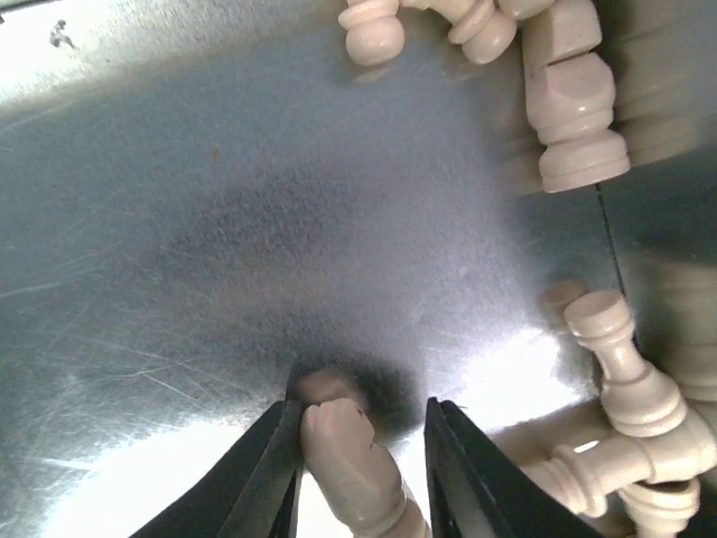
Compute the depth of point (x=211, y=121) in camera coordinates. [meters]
0.09 m
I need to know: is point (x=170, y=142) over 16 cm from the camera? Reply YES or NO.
NO
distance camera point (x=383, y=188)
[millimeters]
96 mm
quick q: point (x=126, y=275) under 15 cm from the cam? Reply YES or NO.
YES
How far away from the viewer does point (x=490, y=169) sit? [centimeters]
10 cm
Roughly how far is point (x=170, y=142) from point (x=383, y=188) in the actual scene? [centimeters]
4 cm
